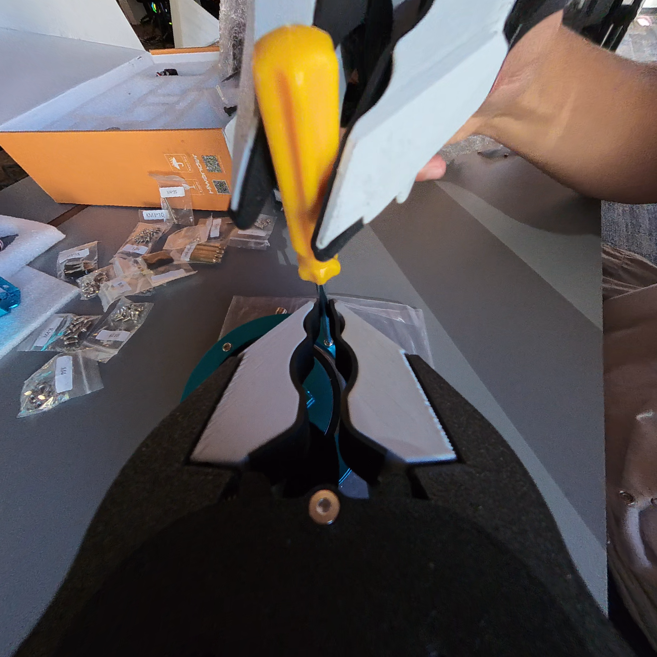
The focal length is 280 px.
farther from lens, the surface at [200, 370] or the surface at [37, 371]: The surface at [37, 371].
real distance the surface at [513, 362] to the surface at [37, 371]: 37.3 centimeters.
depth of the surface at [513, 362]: 20.5 centimeters.
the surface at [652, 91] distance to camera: 19.8 centimeters.
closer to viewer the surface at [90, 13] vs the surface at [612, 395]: The surface at [612, 395].
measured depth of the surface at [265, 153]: 7.0 centimeters.
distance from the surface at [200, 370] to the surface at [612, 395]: 34.7 centimeters.
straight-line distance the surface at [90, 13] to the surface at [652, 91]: 75.8 centimeters.
